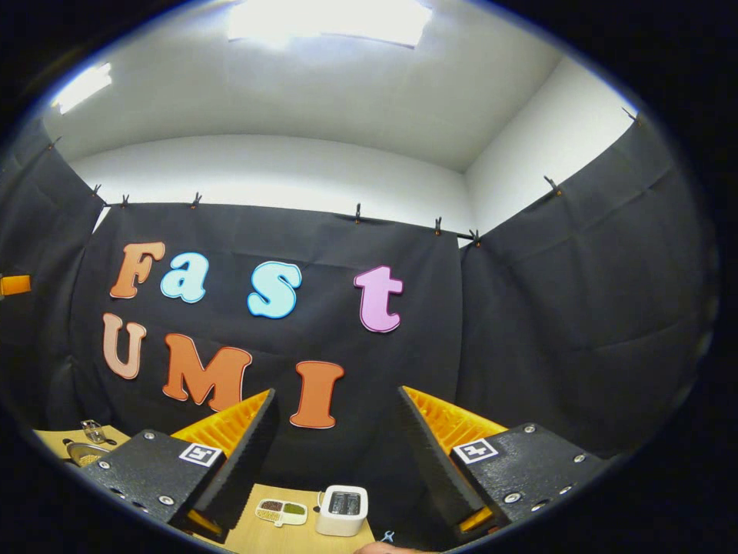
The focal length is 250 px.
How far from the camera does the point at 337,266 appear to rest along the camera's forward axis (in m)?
0.82

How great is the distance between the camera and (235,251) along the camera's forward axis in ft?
2.52

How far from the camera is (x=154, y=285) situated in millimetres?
662

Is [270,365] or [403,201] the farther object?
[403,201]

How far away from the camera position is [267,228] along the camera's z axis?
81.8 cm

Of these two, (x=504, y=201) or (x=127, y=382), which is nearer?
(x=127, y=382)

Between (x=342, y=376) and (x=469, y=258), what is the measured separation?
28.68 inches

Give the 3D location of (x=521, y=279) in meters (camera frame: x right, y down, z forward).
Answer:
(0.519, -0.004, 0.748)

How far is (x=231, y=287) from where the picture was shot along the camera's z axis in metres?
0.72

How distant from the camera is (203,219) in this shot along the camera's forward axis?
2.606 feet

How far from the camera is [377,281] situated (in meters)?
0.82

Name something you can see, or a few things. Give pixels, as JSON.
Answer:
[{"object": "wooden table", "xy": [241, 538]}, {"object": "steel pot", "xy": [84, 454]}, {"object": "small divided dish", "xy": [281, 511]}, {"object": "white toaster", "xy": [341, 509]}]

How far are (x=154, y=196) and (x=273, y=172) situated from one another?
38.46 inches

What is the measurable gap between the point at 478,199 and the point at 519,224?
1.16 metres

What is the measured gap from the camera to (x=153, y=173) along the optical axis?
136.4 centimetres

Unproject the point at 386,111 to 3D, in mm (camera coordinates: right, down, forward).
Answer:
(192, -1402, 1523)

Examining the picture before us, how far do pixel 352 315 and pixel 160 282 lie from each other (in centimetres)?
69.8

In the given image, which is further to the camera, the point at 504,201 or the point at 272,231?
the point at 504,201
